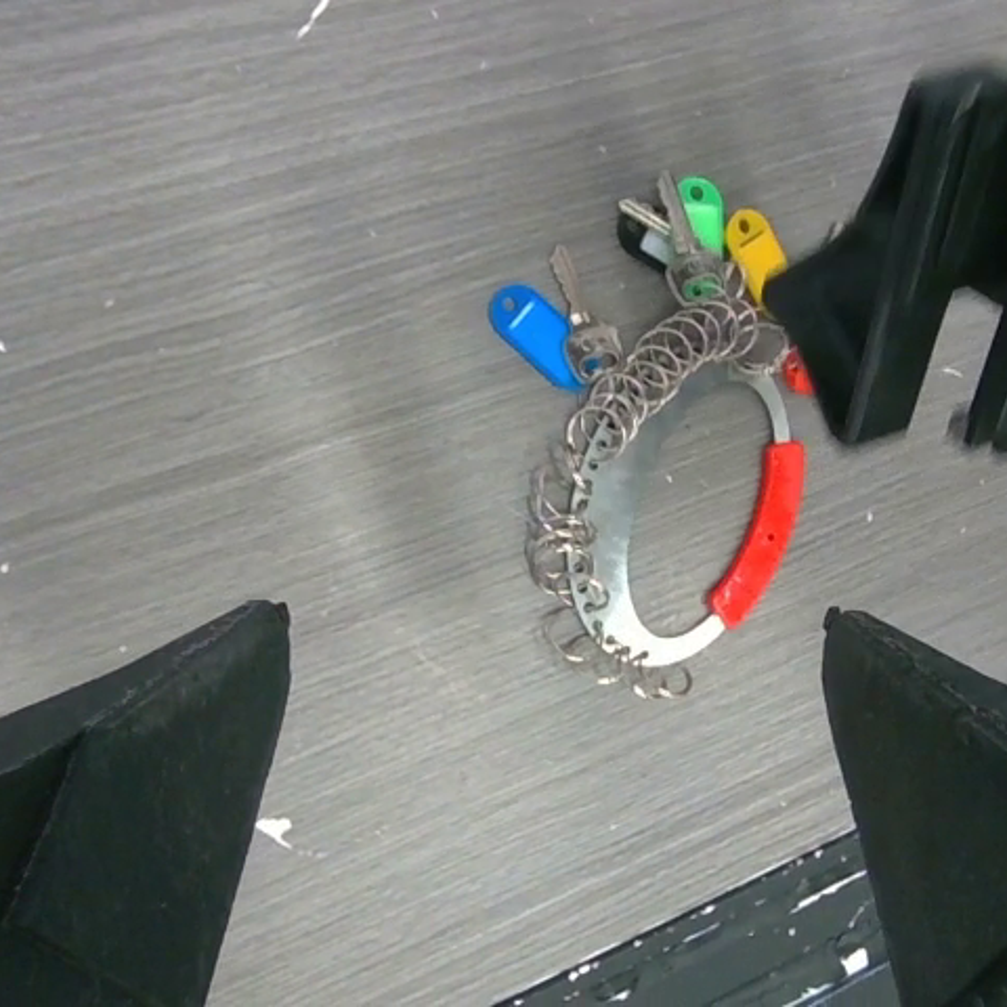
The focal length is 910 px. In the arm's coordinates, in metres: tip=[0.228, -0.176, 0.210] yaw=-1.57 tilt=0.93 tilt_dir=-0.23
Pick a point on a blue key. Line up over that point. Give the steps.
Blue key: pixel (527, 319)
Where the gripper would land: (404, 568)
Gap right in the image ~ 0.045 m
Gap up in the image ~ 0.093 m
Image right, in the arm's axes = (cos(yaw), sin(yaw)) = (cos(-1.57), sin(-1.57)) = (0.001, -1.000)
Image up, in the arm's axes = (-sin(yaw), cos(yaw)) = (1.000, 0.001)
Move = gap right * image right + gap up * image up = 0.045 * (0.001, -1.000) + 0.093 * (1.000, 0.001) = (0.093, -0.045) m
Goal = tip + move = (0.228, -0.176) + (0.093, -0.045) = (0.321, -0.221) m
Length of the move = sqrt(0.093**2 + (-0.045)**2) = 0.103 m
Lined up before the move (within 0.02 m)? 0.103 >= 0.02, so no
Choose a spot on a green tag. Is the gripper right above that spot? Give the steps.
Green tag: pixel (701, 198)
Where the gripper would land: (404, 568)
Gap right in the image ~ 0.117 m
Gap up in the image ~ 0.147 m
Image right, in the arm's axes = (cos(yaw), sin(yaw)) = (cos(-1.57), sin(-1.57)) = (0.001, -1.000)
Image up, in the arm's axes = (-sin(yaw), cos(yaw)) = (1.000, 0.001)
Move = gap right * image right + gap up * image up = 0.117 * (0.001, -1.000) + 0.147 * (1.000, 0.001) = (0.147, -0.117) m
Goal = tip + move = (0.228, -0.176) + (0.147, -0.117) = (0.375, -0.293) m
Length of the move = sqrt(0.147**2 + (-0.117)**2) = 0.188 m
Lined up (within 0.02 m)? 0.188 >= 0.02, so no
